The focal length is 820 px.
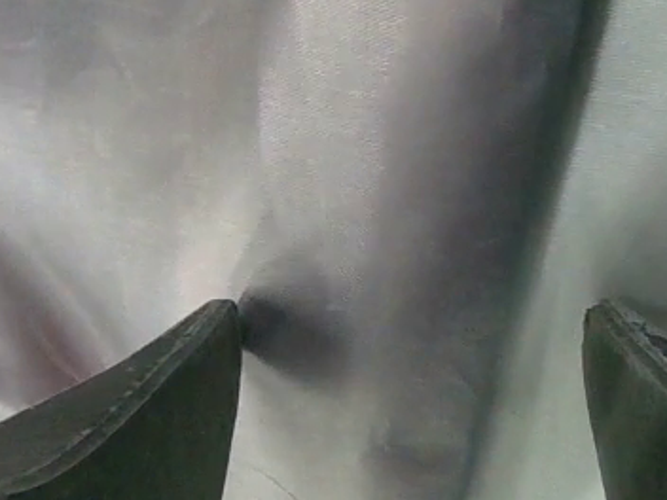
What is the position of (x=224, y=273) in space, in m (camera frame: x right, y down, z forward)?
(-0.020, 0.004, 0.155)

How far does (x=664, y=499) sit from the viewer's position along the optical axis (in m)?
0.097

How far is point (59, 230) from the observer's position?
16.8 cm

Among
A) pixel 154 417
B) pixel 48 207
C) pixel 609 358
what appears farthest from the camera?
pixel 48 207

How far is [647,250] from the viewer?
0.441 feet

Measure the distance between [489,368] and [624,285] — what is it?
29 millimetres

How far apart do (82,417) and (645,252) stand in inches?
3.61

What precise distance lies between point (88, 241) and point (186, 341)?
0.054m

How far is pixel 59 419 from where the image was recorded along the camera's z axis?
9.4cm

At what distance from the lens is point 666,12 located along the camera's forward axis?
0.125 meters

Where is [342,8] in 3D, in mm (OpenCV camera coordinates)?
(2, -40, 134)

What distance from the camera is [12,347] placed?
0.590 ft

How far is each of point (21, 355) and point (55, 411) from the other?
8.9 cm

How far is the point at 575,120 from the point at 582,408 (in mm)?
53

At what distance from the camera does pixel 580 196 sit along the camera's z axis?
0.137m

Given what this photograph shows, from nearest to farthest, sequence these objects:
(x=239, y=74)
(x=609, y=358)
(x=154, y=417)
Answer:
1. (x=154, y=417)
2. (x=609, y=358)
3. (x=239, y=74)

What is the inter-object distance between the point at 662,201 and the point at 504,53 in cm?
3.6

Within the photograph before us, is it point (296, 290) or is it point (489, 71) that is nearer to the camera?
point (489, 71)

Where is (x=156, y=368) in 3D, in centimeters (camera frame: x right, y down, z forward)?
(-2.3, 1.5, 11.1)

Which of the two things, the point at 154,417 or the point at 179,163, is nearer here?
the point at 154,417

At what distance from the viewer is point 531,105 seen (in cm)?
13.2

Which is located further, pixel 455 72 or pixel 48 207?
pixel 48 207

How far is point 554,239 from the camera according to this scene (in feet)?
0.463
